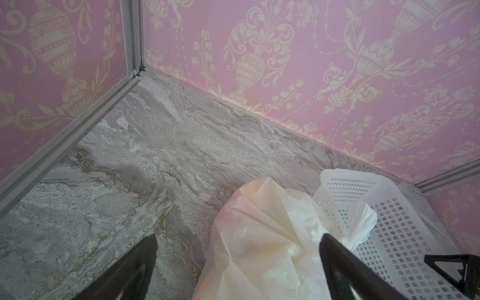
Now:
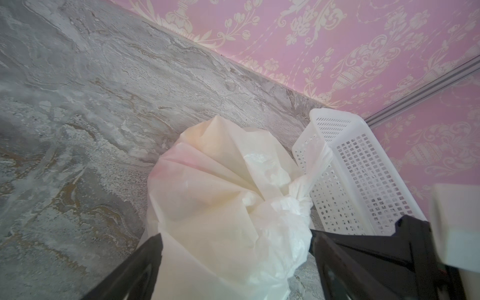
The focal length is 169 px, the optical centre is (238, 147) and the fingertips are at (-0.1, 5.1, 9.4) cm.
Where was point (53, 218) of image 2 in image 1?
[152, 237]
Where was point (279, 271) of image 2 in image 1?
out of view
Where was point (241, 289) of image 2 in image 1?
out of view
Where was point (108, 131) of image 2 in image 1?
[188, 179]
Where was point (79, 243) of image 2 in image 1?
[164, 260]
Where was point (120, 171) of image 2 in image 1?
[192, 209]
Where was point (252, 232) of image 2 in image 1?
[295, 278]
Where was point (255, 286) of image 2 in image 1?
out of view
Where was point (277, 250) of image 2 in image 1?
[316, 298]
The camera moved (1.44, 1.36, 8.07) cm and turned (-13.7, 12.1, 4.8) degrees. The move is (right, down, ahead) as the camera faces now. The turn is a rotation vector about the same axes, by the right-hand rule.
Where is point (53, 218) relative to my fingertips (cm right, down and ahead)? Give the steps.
Match in image 1: (152, 237)
Lens distortion: small
Corrected for the turn = (152, 237) rotated by (13.7, -12.1, -4.8) degrees = (120, 206)
Parallax in x = 120 - 53 = 67 px
Pixels from centre = 120 - 238 = -118 px
Depth = (focal length · move right - pixels from centre · move ahead) / parallax = (169 · 1.44 - (-118) · 8.07) / 67 = (243.36 - (-952.26)) / 67 = 1195.62 / 67 = 17.8 cm
Right of the camera ≈ -19.5 cm
Down from the camera ≈ 7.1 cm
Offset = (right, down, depth) - fingertips = (-19.5, 7.1, 17.8) - (-0.1, 5.1, 9.4) = (-19.4, 2.0, 8.4) cm
Between the fingers? no
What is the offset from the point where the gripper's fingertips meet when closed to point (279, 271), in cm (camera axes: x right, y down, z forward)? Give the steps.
Match in image 1: out of view, so can't triangulate
Estimated depth ≈ 12.5 cm
Right of the camera ≈ 3.1 cm
Down from the camera ≈ 8.6 cm
Offset = (right, down, depth) - fingertips = (3.1, 8.6, 12.5) - (-0.1, 5.1, 9.4) = (3.2, 3.5, 3.1) cm
Between the fingers? no
